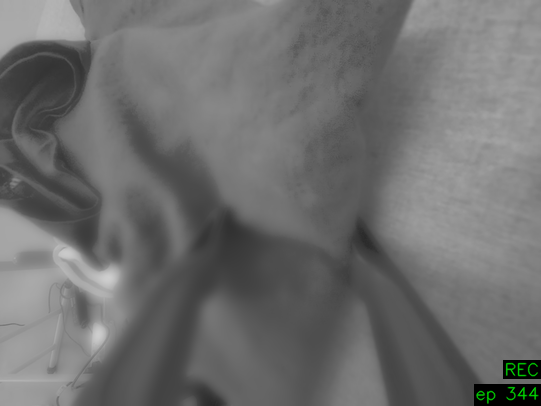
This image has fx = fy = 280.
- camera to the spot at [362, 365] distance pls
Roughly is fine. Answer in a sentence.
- The spot at [362, 365] appears at a camera distance of 0.09 m.
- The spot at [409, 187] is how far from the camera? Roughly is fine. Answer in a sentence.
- The distance between the camera and the spot at [409, 187] comes out to 0.08 m.
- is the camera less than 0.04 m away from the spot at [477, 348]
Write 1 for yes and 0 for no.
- 0
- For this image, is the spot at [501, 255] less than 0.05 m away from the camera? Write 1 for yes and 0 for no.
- 0
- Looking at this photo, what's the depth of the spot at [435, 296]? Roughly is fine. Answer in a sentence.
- In camera coordinates, the spot at [435, 296] has a depth of 0.07 m.
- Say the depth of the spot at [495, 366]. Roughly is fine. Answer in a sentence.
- The camera depth at the spot at [495, 366] is 0.07 m.
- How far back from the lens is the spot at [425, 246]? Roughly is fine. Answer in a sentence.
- The spot at [425, 246] sits 0.07 m from the camera.
